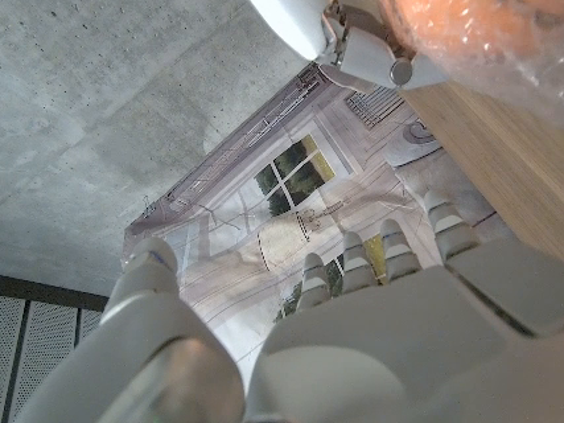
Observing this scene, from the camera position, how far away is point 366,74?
16.8 cm

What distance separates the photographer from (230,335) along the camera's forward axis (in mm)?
573

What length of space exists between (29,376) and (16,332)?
0.160m

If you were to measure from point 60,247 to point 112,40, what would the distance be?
2.729ft

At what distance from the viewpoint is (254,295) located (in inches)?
23.53

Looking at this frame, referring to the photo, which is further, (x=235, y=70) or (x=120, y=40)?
(x=235, y=70)

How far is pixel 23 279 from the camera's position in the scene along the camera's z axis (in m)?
1.336

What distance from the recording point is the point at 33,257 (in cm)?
126.5

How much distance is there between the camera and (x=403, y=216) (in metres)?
0.537

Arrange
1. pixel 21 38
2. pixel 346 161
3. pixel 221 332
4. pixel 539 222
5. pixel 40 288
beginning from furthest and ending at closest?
pixel 40 288 → pixel 21 38 → pixel 346 161 → pixel 221 332 → pixel 539 222

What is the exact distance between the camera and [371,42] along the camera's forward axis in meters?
0.162

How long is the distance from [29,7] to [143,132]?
35.1cm

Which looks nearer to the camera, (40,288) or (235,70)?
(235,70)

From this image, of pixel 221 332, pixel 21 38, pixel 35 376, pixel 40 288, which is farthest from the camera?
pixel 40 288

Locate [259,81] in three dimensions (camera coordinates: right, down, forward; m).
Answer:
(-0.065, -0.377, 0.948)

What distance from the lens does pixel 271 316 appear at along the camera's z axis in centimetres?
54.7

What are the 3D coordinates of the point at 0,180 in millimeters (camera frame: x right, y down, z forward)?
(-841, -85, 1001)

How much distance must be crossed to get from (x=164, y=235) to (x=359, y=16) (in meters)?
0.822

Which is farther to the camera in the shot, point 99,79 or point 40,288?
point 40,288

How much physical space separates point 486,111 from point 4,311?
162.6 cm

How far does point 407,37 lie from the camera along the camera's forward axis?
154 mm

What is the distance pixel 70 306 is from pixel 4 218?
0.491 meters

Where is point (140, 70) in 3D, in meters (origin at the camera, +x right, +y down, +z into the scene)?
(-0.381, -0.354, 0.866)
